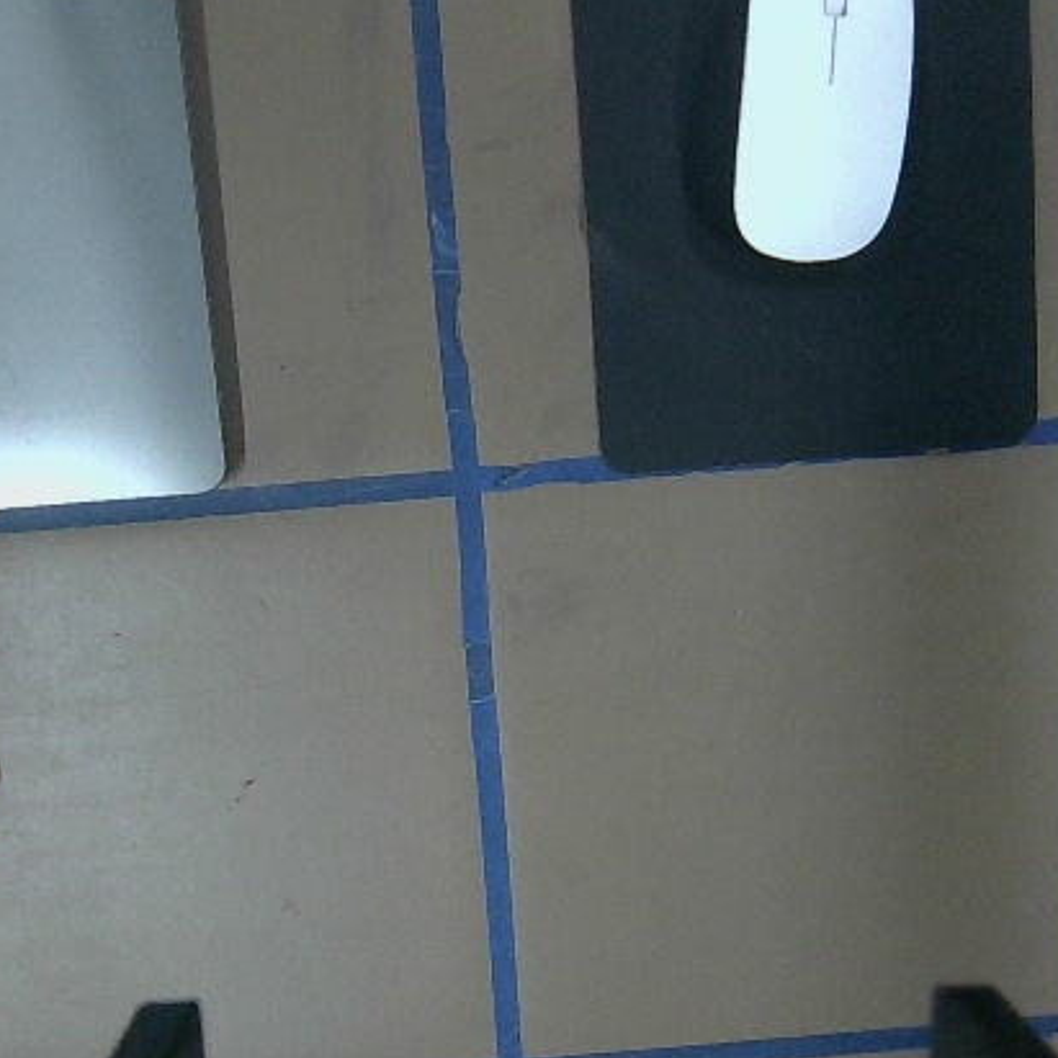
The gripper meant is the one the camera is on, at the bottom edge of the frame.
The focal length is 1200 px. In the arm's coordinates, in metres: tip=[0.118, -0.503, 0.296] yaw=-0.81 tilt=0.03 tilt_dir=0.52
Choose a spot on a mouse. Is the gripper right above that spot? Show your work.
Mouse: pixel (830, 34)
Spot straight below the gripper: (499, 676)
Offset right in the picture: about 0.116 m
Offset up in the picture: about 0.225 m
Picture right, in the arm's axes = (cos(yaw), sin(yaw)) = (cos(-0.81), sin(-0.81)) = (0.689, -0.724)
Picture up, in the arm's axes = (-sin(yaw), cos(yaw)) = (0.724, 0.689)
Move = offset right * picture right + offset up * picture up = 0.116 * (0.689, -0.724) + 0.225 * (0.724, 0.689) = (0.243, 0.071) m
Target = tip + move = (0.118, -0.503) + (0.243, 0.071) = (0.361, -0.432) m
Length of the move = sqrt(0.243^2 + 0.071^2) = 0.253 m
Lined up (within 0.02 m)? 0.253 >= 0.02, so no
